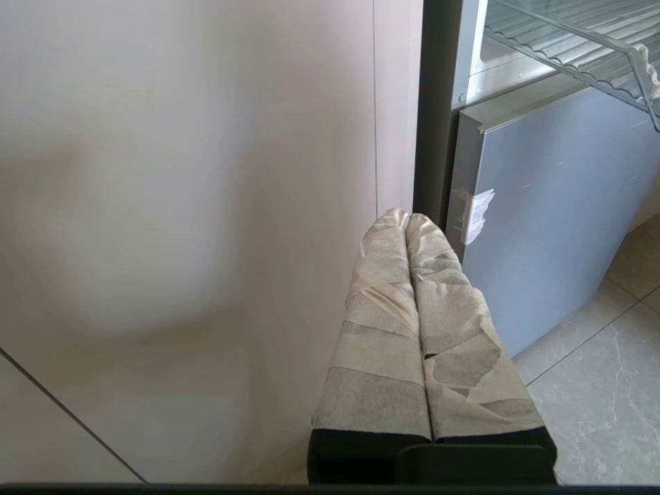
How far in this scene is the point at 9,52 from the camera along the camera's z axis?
0.32 meters

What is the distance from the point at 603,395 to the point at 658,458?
0.17 metres

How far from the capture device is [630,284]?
1271 millimetres

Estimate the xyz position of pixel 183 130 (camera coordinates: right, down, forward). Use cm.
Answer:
(-13.2, -10.6, 41.7)

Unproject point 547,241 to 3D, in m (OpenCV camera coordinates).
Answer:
(0.405, -0.011, 0.801)

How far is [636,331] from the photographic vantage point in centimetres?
117.0

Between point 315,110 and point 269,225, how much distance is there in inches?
5.66

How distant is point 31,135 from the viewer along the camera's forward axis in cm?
35.7

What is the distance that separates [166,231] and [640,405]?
3.820 ft

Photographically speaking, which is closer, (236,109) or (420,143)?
(236,109)

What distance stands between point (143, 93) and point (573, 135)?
0.57 metres

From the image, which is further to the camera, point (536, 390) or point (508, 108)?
point (536, 390)

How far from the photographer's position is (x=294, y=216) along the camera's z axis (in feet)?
1.82

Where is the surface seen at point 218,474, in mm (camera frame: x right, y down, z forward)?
(-203, 415, 823)

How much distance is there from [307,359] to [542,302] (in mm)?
569

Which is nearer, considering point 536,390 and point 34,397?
point 34,397

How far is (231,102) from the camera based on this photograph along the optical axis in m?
0.43

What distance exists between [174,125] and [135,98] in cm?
4.0

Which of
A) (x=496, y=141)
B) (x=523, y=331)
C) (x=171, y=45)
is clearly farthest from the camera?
(x=523, y=331)

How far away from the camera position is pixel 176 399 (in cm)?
63.2

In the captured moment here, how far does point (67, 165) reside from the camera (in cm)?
38.3

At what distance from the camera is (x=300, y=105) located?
0.47 meters

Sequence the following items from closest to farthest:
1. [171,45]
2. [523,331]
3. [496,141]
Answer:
[171,45]
[496,141]
[523,331]
